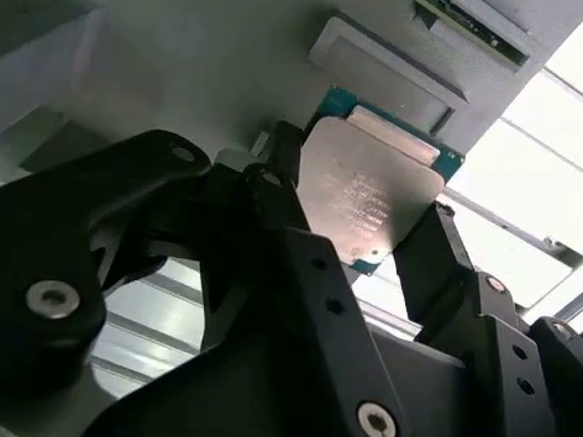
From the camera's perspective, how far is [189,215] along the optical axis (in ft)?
0.34

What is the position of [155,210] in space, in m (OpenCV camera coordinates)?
(-0.028, -0.002, 0.102)

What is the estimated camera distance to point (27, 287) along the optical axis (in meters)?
0.06

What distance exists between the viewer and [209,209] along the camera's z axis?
10.5 cm

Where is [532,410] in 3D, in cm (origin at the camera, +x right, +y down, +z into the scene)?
(3.9, 3.1, 7.7)

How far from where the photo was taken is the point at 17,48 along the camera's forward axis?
134 mm

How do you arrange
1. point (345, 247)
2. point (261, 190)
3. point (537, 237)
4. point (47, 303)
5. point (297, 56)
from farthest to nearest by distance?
point (537, 237)
point (297, 56)
point (345, 247)
point (261, 190)
point (47, 303)

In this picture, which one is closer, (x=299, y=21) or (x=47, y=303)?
(x=47, y=303)

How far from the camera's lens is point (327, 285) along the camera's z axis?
0.268 ft

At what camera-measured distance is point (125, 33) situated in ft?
0.58

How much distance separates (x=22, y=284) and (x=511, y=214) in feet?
0.66

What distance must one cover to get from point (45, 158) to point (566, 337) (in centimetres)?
17.1

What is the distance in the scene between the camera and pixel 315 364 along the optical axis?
0.217 ft

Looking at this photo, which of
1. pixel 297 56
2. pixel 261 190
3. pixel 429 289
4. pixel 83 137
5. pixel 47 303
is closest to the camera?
pixel 47 303

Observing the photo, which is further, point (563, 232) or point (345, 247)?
point (563, 232)

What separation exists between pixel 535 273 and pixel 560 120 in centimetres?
8.0

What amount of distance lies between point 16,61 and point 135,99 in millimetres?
56

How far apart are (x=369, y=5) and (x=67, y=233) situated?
0.426 feet

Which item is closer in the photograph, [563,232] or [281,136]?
[281,136]

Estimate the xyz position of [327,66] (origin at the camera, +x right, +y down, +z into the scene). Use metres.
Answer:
(0.013, -0.052, 0.166)

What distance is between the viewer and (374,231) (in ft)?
0.49

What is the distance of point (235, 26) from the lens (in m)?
0.17

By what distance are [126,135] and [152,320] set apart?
0.11 m
